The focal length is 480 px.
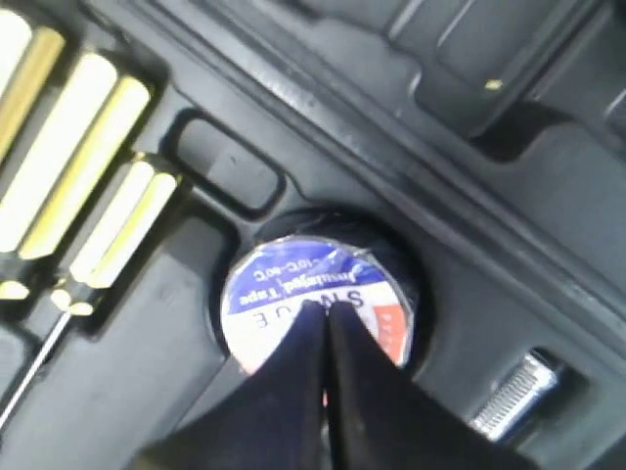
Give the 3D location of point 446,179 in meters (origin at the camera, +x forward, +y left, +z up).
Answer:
(0.116, -0.032, 0.009)

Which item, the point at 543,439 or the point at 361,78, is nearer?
the point at 361,78

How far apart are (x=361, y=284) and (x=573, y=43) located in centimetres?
8.2

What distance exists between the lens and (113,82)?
0.12 meters

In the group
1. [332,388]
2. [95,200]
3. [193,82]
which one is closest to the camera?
[332,388]

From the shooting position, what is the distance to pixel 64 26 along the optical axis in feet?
0.42

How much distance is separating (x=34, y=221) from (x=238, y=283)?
0.198 feet

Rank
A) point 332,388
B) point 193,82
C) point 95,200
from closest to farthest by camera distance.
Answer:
point 332,388 < point 193,82 < point 95,200

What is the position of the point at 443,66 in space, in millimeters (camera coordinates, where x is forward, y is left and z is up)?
(130, -35, 40)

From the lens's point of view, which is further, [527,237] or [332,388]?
[527,237]

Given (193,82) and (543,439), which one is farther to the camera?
(543,439)

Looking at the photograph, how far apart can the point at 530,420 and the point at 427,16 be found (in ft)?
0.38

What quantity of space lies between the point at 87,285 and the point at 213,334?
0.04m

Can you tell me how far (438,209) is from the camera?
0.12 metres

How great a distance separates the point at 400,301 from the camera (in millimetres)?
115

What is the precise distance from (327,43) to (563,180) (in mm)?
64

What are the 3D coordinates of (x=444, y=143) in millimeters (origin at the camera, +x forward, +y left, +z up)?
(114, -31, 17)

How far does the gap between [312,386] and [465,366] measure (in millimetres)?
70

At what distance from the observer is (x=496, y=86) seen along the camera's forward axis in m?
0.13

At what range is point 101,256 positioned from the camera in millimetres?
134

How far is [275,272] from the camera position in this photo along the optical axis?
12.2 centimetres

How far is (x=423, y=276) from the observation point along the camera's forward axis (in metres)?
0.13

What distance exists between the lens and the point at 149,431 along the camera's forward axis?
151 millimetres
